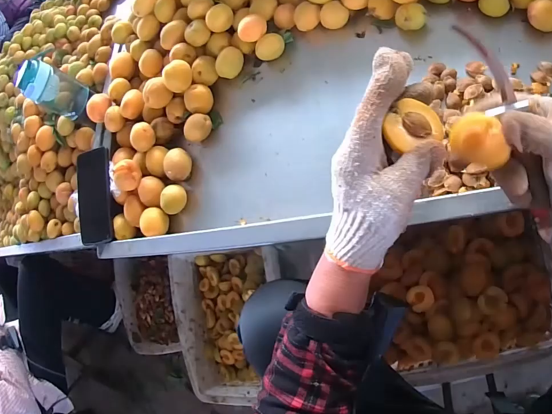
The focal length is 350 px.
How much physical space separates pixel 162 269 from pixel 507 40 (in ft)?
3.43

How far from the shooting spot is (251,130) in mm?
515

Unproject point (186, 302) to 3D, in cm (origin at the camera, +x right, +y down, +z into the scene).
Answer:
(-26.0, 25.8, 93.8)

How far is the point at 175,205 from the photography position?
0.54 m

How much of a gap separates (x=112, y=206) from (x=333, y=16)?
1.571 feet

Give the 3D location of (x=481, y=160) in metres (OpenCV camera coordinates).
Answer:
(0.148, -0.034, 0.224)

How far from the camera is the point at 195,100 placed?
1.783 feet

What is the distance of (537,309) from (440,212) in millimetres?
296

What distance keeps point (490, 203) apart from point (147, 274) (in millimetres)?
1031

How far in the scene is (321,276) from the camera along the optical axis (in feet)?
0.95

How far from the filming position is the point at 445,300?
0.51m

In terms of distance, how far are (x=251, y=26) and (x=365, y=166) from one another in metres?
0.35

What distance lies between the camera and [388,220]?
9.72 inches

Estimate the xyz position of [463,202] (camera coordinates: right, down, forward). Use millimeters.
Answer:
(185, -3, 315)

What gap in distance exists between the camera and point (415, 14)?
396 mm

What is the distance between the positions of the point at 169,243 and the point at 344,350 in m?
0.30

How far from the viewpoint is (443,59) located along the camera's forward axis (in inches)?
15.82

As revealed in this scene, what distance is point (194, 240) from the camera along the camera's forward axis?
475 mm
